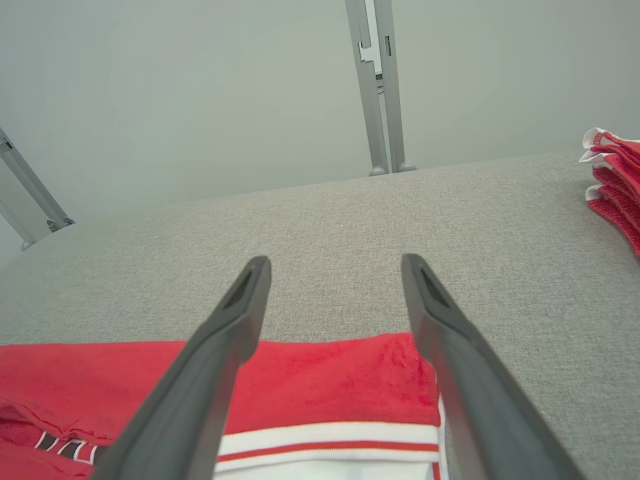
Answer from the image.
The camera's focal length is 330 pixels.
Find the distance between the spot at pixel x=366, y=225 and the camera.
It's about 35.1 cm away.
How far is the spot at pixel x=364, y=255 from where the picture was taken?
About 31.1 cm.
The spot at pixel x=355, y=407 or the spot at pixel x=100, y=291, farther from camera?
The spot at pixel x=100, y=291, it's more distant.
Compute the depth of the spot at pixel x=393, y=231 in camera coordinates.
It's 33.2 cm away.
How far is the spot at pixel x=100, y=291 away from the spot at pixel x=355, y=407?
Looks like 33.4 cm.
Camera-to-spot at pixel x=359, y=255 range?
About 31.3 cm from the camera.
